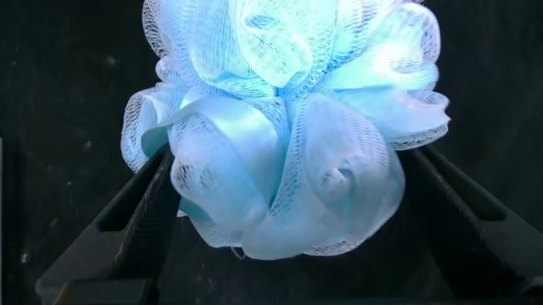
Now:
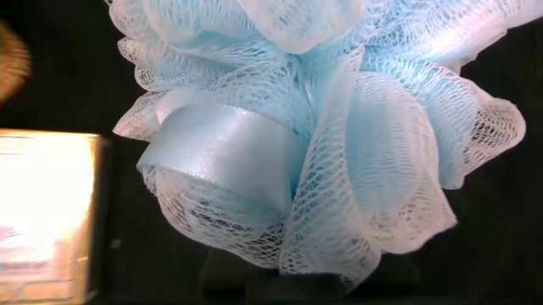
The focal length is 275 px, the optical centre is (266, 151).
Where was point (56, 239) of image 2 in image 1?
out of view
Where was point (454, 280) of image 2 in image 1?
[415, 252]
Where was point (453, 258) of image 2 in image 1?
[413, 229]
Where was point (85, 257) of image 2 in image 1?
out of view
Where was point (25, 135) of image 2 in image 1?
out of view
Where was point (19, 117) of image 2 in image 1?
out of view
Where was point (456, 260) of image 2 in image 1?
[416, 230]
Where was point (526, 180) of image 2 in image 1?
[482, 139]
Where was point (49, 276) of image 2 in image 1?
out of view
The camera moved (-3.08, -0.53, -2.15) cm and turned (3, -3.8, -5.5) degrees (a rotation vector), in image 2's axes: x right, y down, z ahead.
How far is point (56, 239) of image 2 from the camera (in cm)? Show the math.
Same point in image 1: out of view, so can't triangulate
Estimated depth ≈ 14.5 cm
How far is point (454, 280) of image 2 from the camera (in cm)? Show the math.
Same point in image 1: (415, 252)
Lens distortion: small
Corrected for the turn = (415, 252) rotated by (-3, 3.8, 5.5) degrees = (431, 289)
Parallax in x = 431 − 454 = -23 px
Pixels from centre = 431 − 266 = 165 px
Depth = (focal length × move right − pixels from centre × move ahead) / parallax = (275 × (-3.08) − 165 × (-2.15)) / (-23) = (-847 − (-354.75)) / (-23) = -492.25 / (-23) = 21.4 cm
